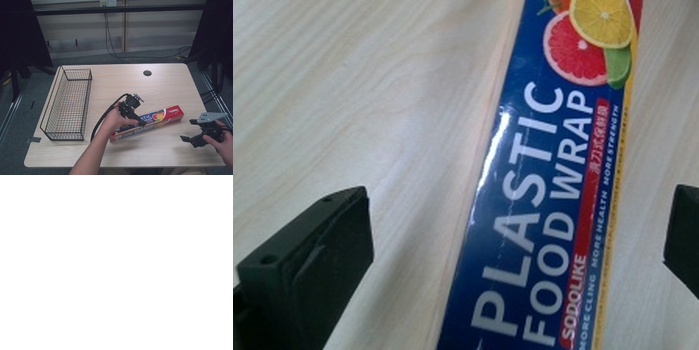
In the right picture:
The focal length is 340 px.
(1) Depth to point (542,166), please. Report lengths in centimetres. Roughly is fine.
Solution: 11 centimetres
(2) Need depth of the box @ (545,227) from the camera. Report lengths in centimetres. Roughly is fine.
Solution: 11 centimetres
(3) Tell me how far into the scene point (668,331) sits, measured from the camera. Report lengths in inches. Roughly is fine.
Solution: 6 inches
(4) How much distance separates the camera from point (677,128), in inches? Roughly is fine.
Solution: 7 inches
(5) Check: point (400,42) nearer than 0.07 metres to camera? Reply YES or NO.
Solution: NO
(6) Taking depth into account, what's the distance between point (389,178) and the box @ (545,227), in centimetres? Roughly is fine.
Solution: 8 centimetres
